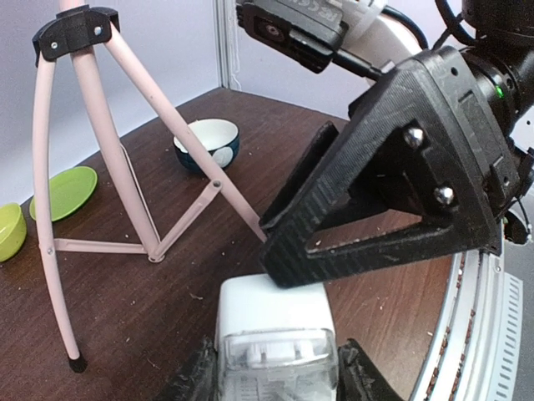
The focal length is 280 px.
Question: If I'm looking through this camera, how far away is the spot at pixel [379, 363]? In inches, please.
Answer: 9.8 inches from the camera.

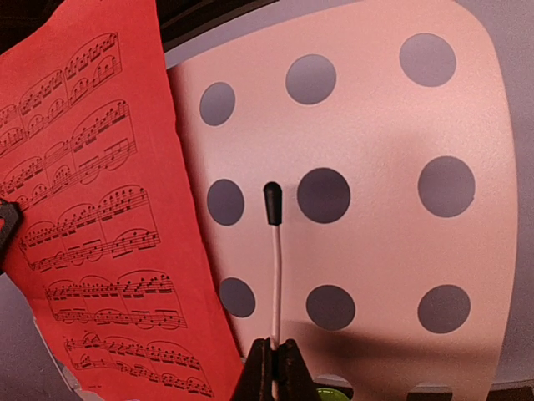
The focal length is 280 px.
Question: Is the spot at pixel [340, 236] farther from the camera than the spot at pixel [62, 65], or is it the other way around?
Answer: The spot at pixel [62, 65], I'd say.

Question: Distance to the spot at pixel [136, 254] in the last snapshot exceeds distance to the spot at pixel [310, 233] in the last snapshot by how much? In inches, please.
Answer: Approximately 1.2 inches.

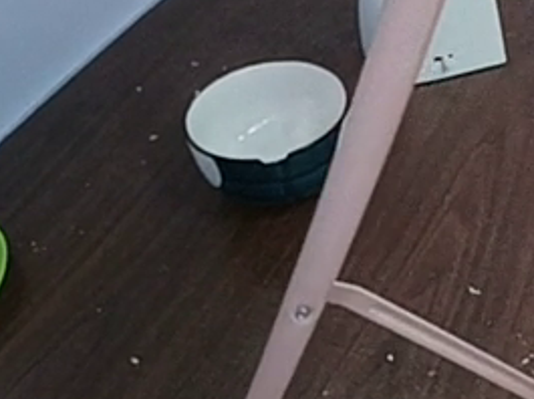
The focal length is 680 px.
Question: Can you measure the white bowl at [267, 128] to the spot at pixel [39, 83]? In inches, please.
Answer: Somewhere around 11.8 inches.

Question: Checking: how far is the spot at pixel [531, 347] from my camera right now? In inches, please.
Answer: Somewhere near 13.8 inches.

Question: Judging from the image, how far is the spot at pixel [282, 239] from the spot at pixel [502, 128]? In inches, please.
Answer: Just about 7.4 inches.

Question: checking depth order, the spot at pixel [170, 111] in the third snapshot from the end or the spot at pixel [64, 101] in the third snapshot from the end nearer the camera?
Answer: The spot at pixel [170, 111] in the third snapshot from the end is closest.

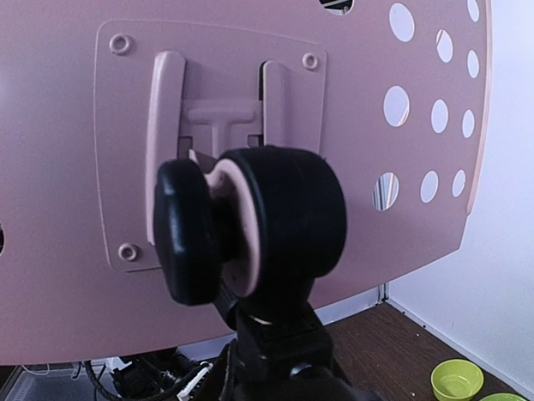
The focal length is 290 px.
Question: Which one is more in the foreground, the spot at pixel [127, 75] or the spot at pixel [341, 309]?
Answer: The spot at pixel [127, 75] sits closer.

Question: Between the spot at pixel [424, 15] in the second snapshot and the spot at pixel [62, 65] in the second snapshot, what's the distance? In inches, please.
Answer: Roughly 7.7 inches in a straight line.

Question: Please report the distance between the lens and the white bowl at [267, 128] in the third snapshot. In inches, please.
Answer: The camera is 19.8 inches from the white bowl at [267, 128] in the third snapshot.

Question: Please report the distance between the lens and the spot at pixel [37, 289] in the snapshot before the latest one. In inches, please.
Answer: It's roughly 18.0 inches from the lens.

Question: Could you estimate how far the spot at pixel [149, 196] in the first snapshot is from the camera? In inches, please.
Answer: It's 17.0 inches away.

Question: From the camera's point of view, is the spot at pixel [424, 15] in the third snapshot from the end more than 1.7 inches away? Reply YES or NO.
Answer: YES

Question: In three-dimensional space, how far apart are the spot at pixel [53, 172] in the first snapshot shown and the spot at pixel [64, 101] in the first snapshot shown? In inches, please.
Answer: ~6.2 inches

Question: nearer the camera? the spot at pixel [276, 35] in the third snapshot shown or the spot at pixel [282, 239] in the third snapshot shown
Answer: The spot at pixel [282, 239] in the third snapshot shown.

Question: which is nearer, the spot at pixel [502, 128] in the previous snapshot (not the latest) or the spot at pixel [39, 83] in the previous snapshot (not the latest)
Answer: I'd say the spot at pixel [502, 128] in the previous snapshot (not the latest).

